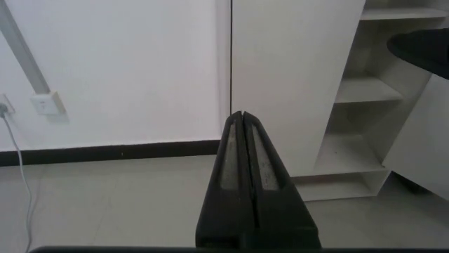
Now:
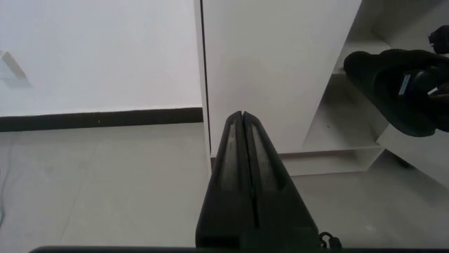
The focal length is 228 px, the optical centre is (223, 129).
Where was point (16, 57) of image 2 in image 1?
[62, 96]
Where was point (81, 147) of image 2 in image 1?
[105, 178]
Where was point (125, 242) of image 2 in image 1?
out of view
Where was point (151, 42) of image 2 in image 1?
[178, 82]
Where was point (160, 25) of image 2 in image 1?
[186, 68]
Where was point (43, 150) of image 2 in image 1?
[69, 180]
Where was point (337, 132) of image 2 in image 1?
[344, 157]
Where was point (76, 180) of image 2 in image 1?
[100, 209]
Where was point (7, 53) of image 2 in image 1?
[55, 93]
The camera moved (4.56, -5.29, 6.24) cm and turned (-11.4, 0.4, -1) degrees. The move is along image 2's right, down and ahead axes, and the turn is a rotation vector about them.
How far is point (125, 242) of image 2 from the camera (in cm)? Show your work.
In image 1: out of view, so can't triangulate
Depth ≈ 55.0 cm
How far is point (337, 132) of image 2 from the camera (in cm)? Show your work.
In image 1: (344, 157)
Lens distortion: small
With the camera's turn undone = (344, 157) rotated by (11.4, -0.4, 1) degrees = (341, 114)
Parallax in y = 114 - 132 = -18 px
Pixels from centre = 114 - 129 = -15 px
Depth = (focal length * move down - pixels from centre * move ahead) / parallax = (228 * (-5.29) - (-15) * 6.24) / (-18) = (-1206.12 - (-93.6)) / (-18) = -1112.52 / (-18) = 61.8 cm
